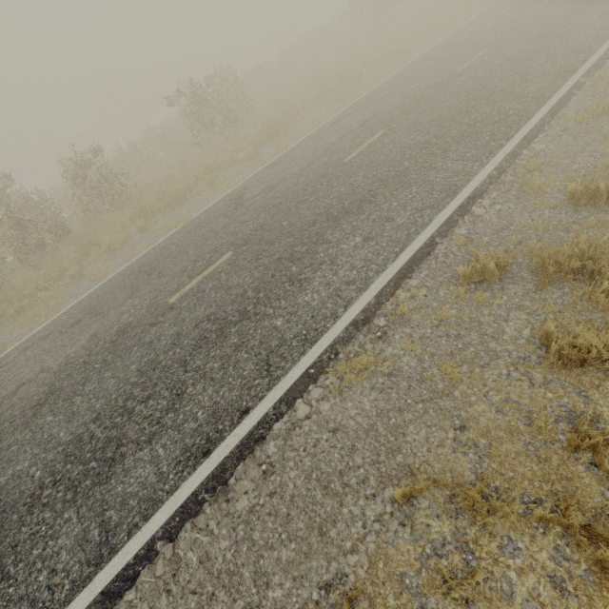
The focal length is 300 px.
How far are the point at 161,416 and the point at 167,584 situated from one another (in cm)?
197

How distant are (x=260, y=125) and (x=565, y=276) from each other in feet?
49.3

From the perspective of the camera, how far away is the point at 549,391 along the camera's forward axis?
127 inches

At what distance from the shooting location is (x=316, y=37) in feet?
89.5

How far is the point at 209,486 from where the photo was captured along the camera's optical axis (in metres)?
3.70

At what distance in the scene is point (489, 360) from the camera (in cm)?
367

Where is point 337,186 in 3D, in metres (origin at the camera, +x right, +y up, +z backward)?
(0.81, 2.92, -7.52)

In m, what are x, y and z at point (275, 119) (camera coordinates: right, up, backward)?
(-1.25, 7.96, -13.09)

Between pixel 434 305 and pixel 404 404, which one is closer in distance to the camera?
pixel 404 404

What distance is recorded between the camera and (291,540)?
10.3 feet

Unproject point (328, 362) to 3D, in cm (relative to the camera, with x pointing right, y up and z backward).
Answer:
(35, -83, -437)

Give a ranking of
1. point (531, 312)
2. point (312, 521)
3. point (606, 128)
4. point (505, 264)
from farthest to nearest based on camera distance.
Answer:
point (606, 128) > point (505, 264) > point (531, 312) > point (312, 521)

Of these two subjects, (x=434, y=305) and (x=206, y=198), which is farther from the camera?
(x=206, y=198)

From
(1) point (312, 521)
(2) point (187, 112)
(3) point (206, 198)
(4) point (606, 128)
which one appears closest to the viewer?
(1) point (312, 521)

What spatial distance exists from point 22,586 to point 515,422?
585 cm

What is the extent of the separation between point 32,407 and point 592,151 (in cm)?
1134

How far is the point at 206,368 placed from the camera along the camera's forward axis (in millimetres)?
4875

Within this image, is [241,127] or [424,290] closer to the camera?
[424,290]

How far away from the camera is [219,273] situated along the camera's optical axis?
21.7 feet

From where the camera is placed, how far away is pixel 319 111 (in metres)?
13.7

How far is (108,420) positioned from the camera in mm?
4805
